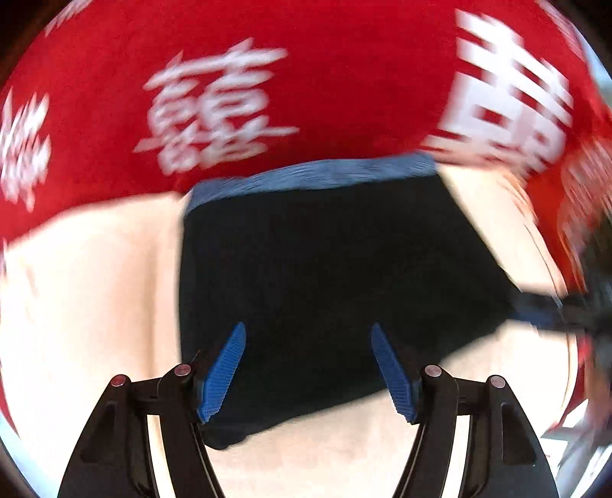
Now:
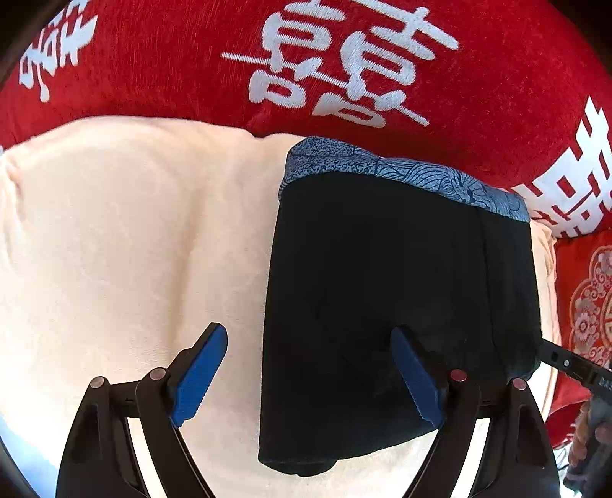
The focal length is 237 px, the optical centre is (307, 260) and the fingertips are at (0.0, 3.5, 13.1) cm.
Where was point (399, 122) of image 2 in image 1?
[275, 140]
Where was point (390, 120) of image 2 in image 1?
[267, 143]
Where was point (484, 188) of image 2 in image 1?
[366, 163]
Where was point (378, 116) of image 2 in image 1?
[252, 145]
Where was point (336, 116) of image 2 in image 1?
[222, 161]
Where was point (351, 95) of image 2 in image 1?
[223, 140]
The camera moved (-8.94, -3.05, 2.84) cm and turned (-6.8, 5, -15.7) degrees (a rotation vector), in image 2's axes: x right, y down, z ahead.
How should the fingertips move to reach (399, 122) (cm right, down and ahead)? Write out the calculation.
Same point in image 1: (275, 140)
Lens distortion: too large to triangulate
Estimated depth: about 16.3 cm
Right of the camera: about 7.7 cm
Down from the camera: about -11.5 cm
From the fingertips = (right, down, depth) - fingertips = (7.7, -11.5, 16.3) - (0.0, 3.5, 13.1) = (7.7, -15.0, 3.2) cm
Would the fingertips close on that exact spot? no
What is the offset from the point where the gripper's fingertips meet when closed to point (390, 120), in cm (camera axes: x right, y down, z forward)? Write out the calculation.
Same point in image 1: (267, 143)
Lens distortion: too large to triangulate
Estimated depth: about 16.4 cm
Right of the camera: about 7.0 cm
Down from the camera: about -11.6 cm
From the fingertips = (right, down, depth) - fingertips = (7.0, -11.6, 16.4) - (0.0, 3.5, 13.1) = (7.0, -15.1, 3.3) cm
Would the fingertips close on that exact spot? no
